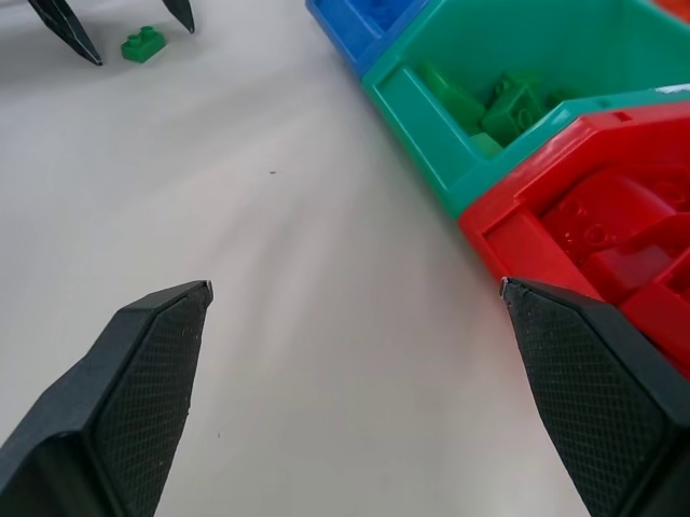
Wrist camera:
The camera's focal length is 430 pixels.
Would a depth camera at this viewpoint give the green block @ (x=145, y=43) a lesser depth reading than the red block @ (x=590, y=218)?

no

If this image were projected onto a thin screen and watched from in front of the screen, would the green block @ (x=145, y=43) appear to the left or right of the red block @ (x=590, y=218)?

left

Sliding the green block @ (x=145, y=43) straight sideways in the image until it meets the red block @ (x=590, y=218), which direction would it travel: right or left?

right

Does `assert z(the green block @ (x=145, y=43)) <= z(the red block @ (x=590, y=218))` pass, with z the distance along the camera's optical axis?

no

Starting a slow upward pan at the bottom of the picture, which would a viewer see before the other: the green block @ (x=145, y=43) or the red block @ (x=590, y=218)?

the red block

